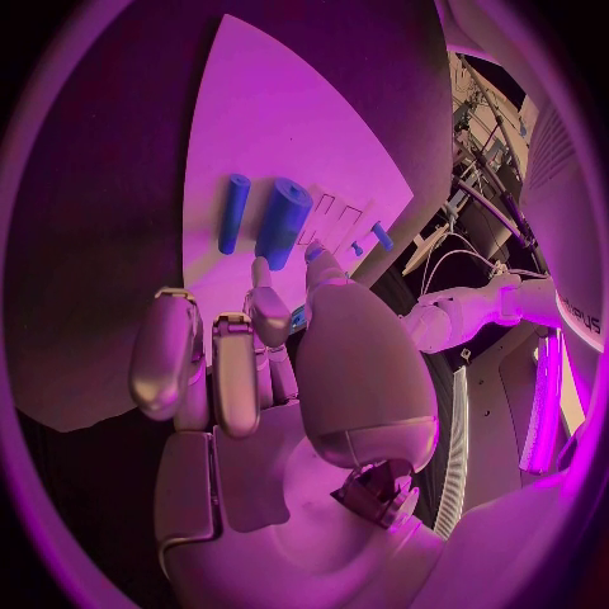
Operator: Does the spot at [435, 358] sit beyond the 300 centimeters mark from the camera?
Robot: no
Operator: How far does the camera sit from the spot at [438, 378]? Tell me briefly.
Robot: Close to 171.9 centimeters.
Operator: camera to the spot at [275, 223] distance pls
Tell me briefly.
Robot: Around 11.9 centimeters.
